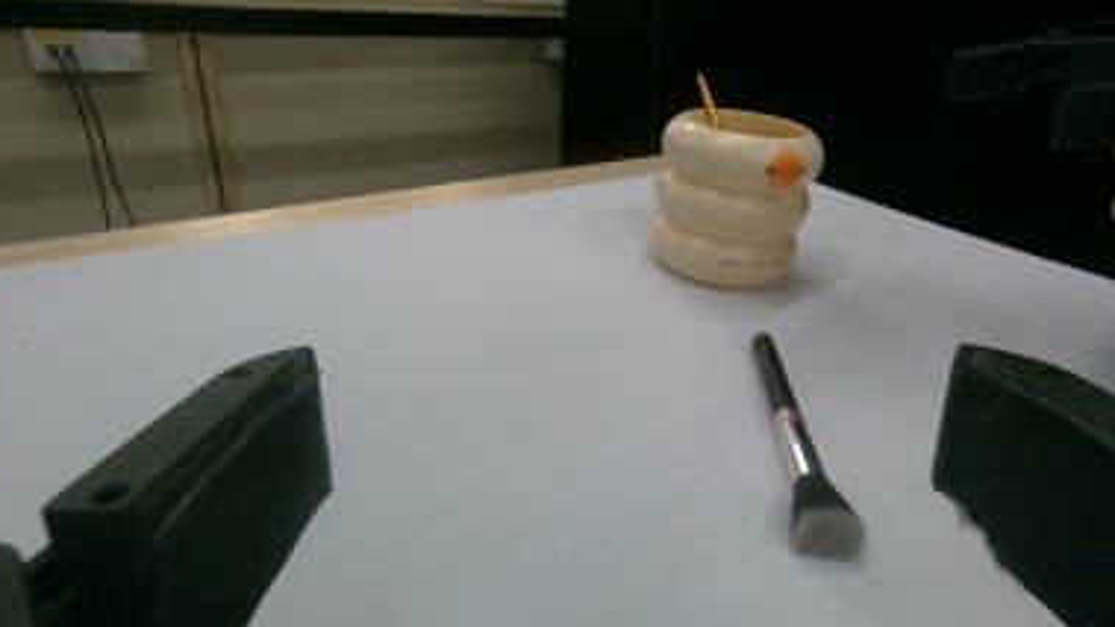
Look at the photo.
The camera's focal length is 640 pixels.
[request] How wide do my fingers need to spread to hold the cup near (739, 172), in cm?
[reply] around 9.5 centimeters
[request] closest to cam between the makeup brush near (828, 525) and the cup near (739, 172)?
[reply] the makeup brush
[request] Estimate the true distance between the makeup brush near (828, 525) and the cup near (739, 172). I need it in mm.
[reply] around 222 millimeters
